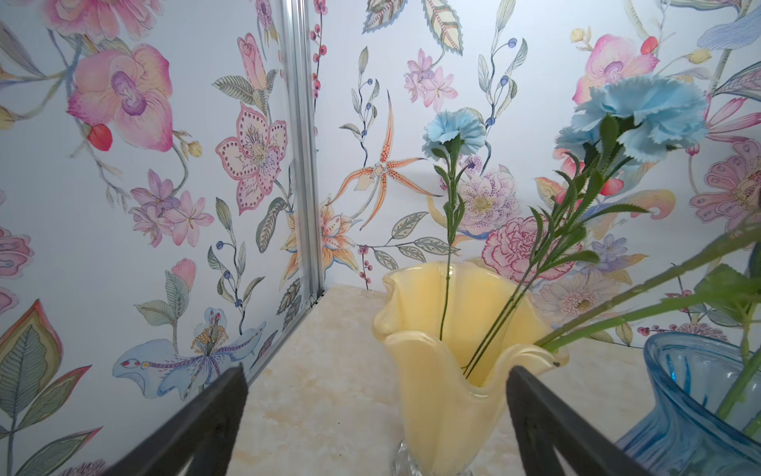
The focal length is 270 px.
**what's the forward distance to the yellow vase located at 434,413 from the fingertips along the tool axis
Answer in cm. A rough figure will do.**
Around 6 cm forward.

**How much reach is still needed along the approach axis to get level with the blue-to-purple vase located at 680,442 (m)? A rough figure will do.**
I'd say 0.03 m.

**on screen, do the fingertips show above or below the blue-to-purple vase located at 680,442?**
In the picture, the fingertips are above the blue-to-purple vase located at 680,442.

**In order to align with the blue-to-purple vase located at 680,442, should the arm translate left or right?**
My answer: right.

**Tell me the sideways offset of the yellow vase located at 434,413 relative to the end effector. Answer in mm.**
45 mm to the right.

